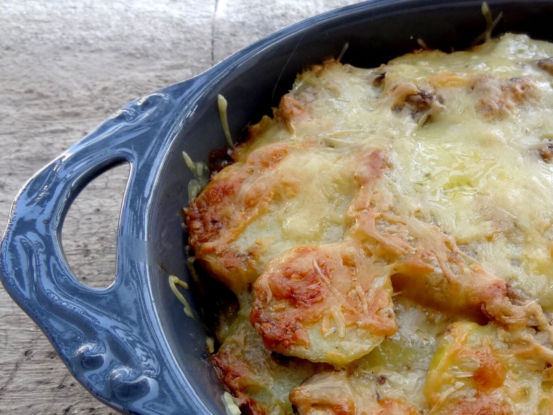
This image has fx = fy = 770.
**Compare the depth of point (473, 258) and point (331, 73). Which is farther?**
Point (331, 73)

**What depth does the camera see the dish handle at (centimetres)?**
22.2 centimetres

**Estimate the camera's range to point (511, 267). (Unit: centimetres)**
23.9 centimetres

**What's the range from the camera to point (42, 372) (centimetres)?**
28.9 centimetres

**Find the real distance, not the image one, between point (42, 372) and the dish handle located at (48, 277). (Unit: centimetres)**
8.1 centimetres

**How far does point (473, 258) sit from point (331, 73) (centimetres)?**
10.7 centimetres

